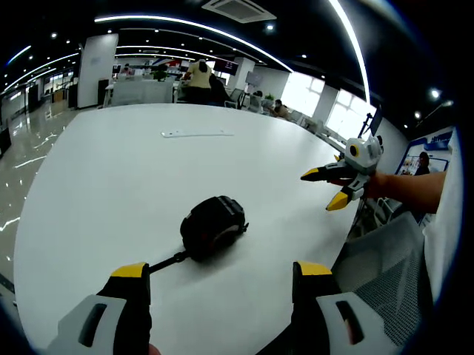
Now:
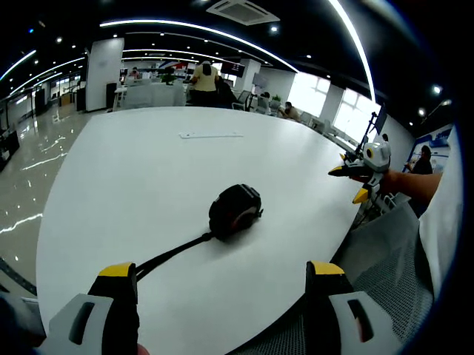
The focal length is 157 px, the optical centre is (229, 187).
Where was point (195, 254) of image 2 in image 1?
[167, 275]
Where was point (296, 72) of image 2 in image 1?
[290, 72]
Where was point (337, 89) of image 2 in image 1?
[331, 90]
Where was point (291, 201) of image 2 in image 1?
[282, 210]
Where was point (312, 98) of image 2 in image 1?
[306, 98]
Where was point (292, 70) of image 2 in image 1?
[286, 70]
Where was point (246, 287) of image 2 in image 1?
[226, 314]
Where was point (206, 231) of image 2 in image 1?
[179, 249]
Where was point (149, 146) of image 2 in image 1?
[129, 147]
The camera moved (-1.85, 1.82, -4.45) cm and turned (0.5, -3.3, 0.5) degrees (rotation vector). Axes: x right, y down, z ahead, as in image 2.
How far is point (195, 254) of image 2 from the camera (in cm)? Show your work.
Same point in image 1: (167, 275)
Lens distortion: too large to triangulate
Estimated depth ≈ 22.3 cm
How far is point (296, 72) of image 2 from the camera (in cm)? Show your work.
Same point in image 1: (290, 72)
Lens distortion: too large to triangulate
Estimated depth ≈ 483.3 cm
